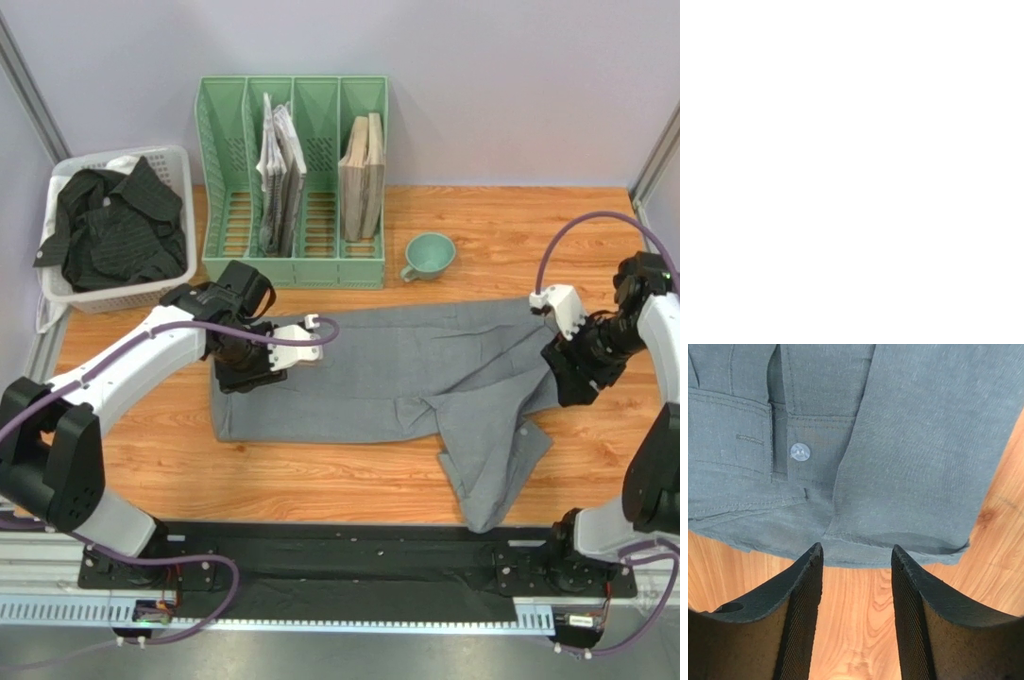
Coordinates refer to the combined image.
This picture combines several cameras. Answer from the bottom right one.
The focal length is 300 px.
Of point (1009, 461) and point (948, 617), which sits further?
point (1009, 461)

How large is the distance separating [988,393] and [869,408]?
0.218ft

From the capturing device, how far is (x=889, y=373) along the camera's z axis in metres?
0.165

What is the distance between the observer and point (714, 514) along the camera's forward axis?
23.6 cm

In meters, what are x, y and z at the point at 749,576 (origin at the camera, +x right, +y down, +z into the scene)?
(-0.100, 0.061, 0.285)

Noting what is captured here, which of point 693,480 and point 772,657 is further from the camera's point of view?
point 693,480

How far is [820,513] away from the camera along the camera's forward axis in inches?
8.66

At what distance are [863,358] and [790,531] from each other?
133 millimetres

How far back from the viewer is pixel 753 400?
18.1cm

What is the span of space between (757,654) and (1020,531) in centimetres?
21.4

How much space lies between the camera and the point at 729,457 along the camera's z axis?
0.206 m

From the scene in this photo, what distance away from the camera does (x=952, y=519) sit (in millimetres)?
209

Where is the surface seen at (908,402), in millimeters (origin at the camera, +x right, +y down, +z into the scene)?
(30, -63, 172)

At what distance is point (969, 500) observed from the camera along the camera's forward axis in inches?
7.95

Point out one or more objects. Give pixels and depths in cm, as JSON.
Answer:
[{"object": "buttoned cuff", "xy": [765, 449], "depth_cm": 19.6}]

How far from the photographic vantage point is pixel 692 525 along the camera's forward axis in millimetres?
243

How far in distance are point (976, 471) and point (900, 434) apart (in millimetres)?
55
